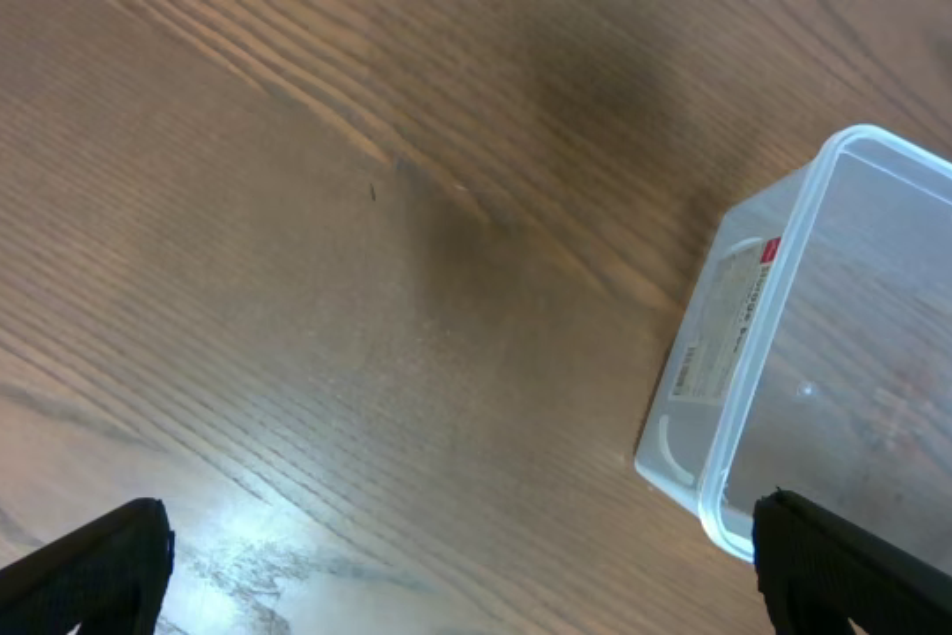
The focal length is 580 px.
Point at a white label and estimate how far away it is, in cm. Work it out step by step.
Location: (727, 316)
Edges: (694, 401), (750, 246)
Size in the image = √((750 − 694)² + (401 − 246)²) = 165 px
Real size ≈ 7.6 cm
Depth = focal length × real size ÷ size in the image = 580 × 7.6 ÷ 165 = 26.7 cm
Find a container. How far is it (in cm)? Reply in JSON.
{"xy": [848, 395], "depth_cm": 33.8}
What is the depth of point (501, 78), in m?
0.320
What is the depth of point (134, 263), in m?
0.285
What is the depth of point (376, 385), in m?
0.299
